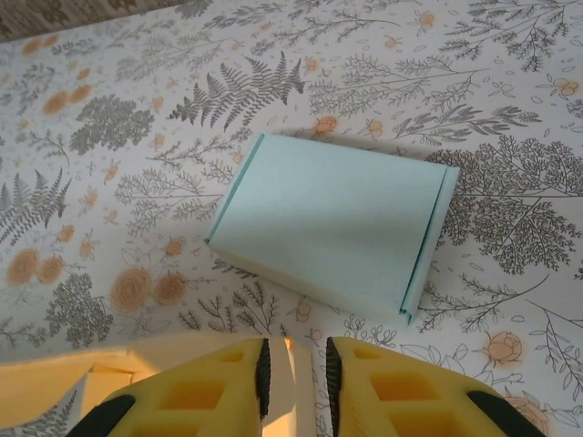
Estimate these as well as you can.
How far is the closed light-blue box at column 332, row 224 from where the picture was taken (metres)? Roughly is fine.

0.23 metres

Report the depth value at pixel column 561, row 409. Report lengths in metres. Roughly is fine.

0.19 metres

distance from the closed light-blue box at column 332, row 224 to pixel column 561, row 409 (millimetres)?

164 millimetres

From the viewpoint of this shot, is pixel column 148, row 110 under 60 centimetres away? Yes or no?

yes

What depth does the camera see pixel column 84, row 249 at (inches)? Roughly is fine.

14 inches

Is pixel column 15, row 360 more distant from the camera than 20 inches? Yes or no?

no

